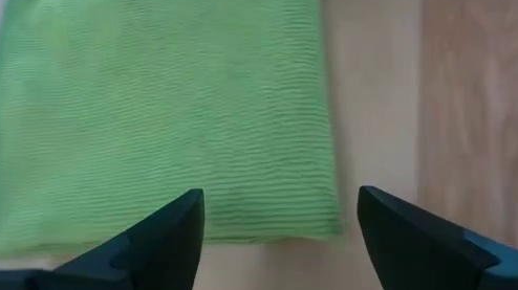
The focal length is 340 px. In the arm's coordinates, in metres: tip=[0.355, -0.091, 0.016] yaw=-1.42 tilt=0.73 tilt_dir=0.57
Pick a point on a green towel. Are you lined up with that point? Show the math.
Green towel: pixel (162, 99)
Going straight down, the gripper lands at: (290, 208)
Gap right in the picture ≈ -0.060 m
Gap up in the picture ≈ 0.053 m
Picture right, in the arm's axes = (cos(yaw), sin(yaw)) = (cos(-1.42), sin(-1.42)) = (0.150, -0.989)
Picture up, in the arm's axes = (-sin(yaw), cos(yaw)) = (0.989, 0.150)
Move = gap right · picture right + gap up · picture up = -0.060 · (0.150, -0.989) + 0.053 · (0.989, 0.150) = (0.043, 0.067) m
Goal = tip + move = (0.355, -0.091) + (0.043, 0.067) = (0.398, -0.024) m
Length of the move = √(0.043² + 0.067²) = 0.080 m
Lined up (within 0.02 m)? 0.080 ≥ 0.02, so no
